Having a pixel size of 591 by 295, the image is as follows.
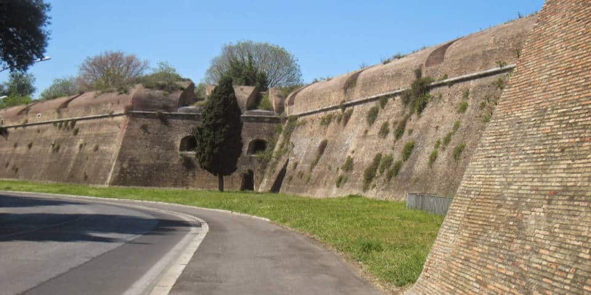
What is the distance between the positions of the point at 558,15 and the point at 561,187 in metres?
2.65

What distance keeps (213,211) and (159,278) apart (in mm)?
17690

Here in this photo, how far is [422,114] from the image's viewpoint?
2491cm

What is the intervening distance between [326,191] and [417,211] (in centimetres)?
1169

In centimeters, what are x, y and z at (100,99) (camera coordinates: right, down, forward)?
(-1537, -375, 4600)

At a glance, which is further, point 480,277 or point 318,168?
point 318,168

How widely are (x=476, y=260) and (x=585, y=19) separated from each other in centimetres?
307

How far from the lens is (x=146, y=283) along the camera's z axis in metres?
8.68

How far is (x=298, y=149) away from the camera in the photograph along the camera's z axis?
3712 cm

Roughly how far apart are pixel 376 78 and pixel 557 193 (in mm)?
24382

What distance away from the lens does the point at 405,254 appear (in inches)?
419

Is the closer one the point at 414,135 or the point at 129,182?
the point at 414,135

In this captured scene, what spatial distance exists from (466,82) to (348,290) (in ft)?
52.6

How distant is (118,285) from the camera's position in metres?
8.37

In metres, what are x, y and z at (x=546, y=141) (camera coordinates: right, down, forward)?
(2.81, -0.07, 6.54)

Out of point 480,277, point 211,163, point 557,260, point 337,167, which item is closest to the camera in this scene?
point 557,260

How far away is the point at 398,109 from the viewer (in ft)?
89.2

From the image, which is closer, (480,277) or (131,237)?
(480,277)

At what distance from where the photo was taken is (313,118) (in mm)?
37000

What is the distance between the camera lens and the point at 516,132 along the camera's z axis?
721cm

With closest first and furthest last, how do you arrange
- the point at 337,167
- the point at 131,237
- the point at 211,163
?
the point at 131,237 < the point at 337,167 < the point at 211,163

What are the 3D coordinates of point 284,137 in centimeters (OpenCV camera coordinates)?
(-78, -66, 4028)

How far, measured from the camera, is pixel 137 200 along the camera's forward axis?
34.5 m
